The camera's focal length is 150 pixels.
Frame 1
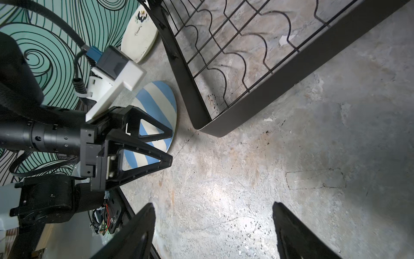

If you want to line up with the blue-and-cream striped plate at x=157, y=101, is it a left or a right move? Left, no doubt.
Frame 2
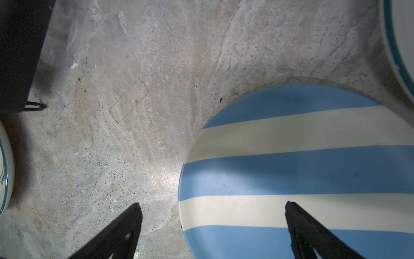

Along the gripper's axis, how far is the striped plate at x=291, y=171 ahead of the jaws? 1.2 inches more.
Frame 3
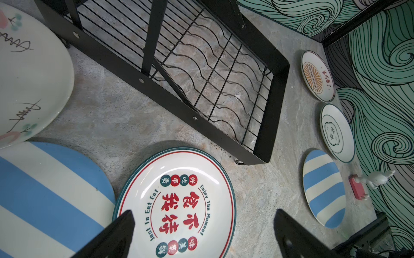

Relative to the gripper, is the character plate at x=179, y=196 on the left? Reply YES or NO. YES
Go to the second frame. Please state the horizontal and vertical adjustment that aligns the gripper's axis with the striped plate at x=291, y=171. Shift it 2.6 inches to the right and 0.1 inches up.
